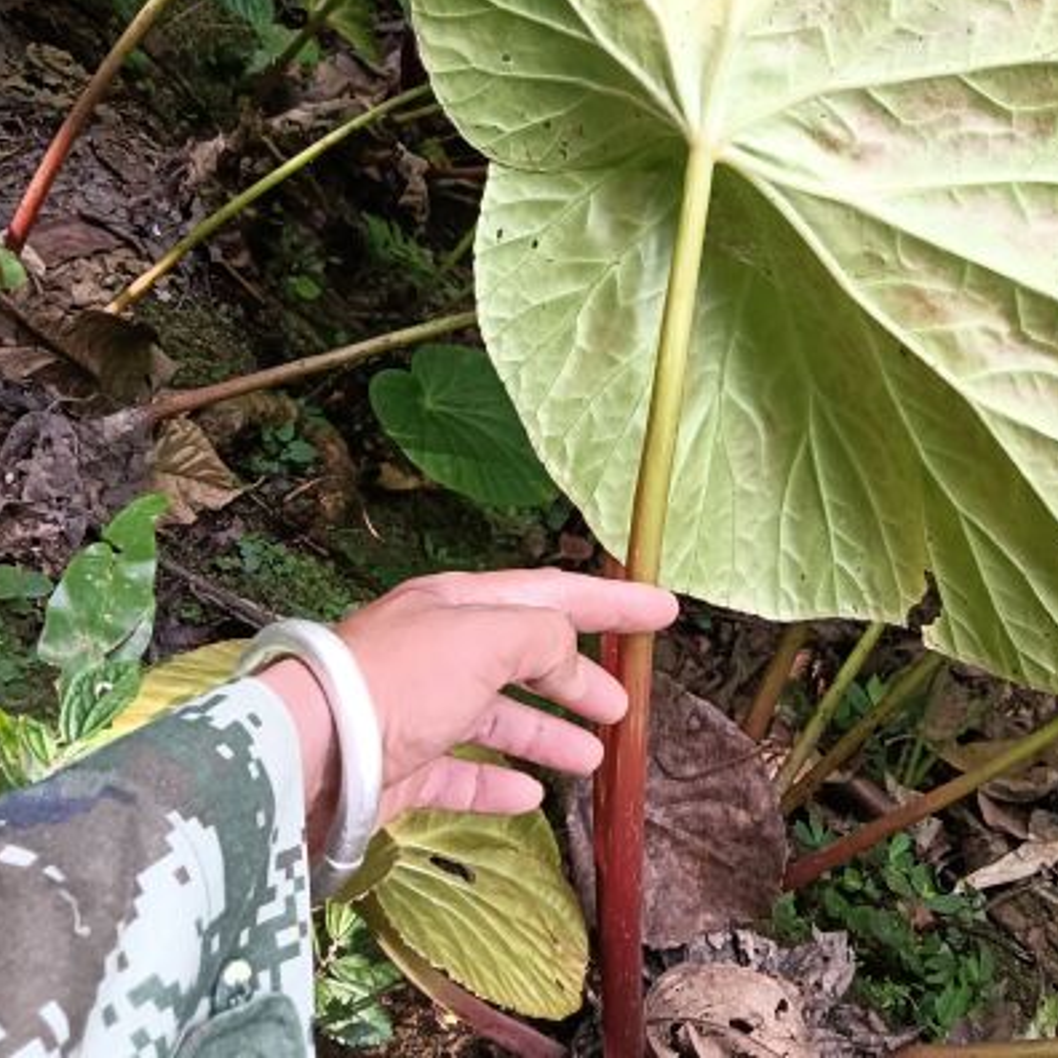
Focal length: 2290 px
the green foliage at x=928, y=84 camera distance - 27.5 inches
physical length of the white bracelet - 2.5 inches
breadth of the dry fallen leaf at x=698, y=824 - 3.5 inches
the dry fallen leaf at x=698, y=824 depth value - 33.2 inches
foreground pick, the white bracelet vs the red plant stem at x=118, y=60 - the white bracelet
